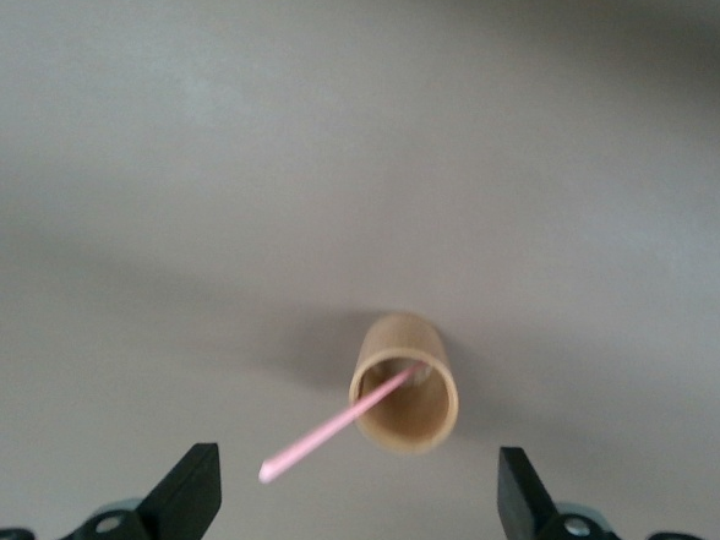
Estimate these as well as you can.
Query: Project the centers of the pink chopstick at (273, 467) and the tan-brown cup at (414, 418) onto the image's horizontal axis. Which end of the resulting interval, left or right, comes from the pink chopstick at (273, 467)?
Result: left
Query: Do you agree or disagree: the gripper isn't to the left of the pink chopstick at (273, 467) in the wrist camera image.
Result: agree
